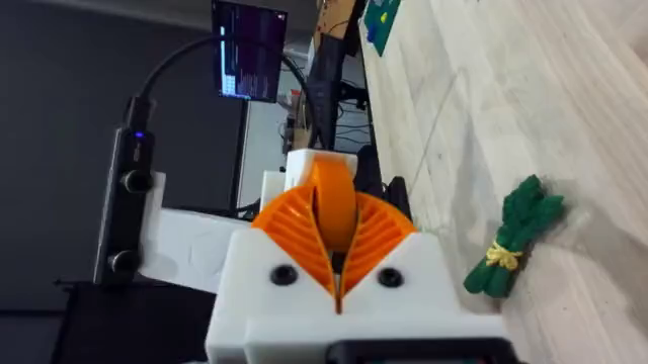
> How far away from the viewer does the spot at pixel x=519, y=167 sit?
288 mm, roughly.
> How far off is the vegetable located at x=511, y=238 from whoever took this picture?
It's 266 mm away.
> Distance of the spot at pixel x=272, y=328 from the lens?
It's 108 mm away.
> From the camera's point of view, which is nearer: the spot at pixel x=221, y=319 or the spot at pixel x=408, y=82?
The nearer one is the spot at pixel x=221, y=319.
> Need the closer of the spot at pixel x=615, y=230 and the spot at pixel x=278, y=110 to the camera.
The spot at pixel x=615, y=230 is in front.
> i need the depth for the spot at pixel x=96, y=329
About 1470 mm from the camera.
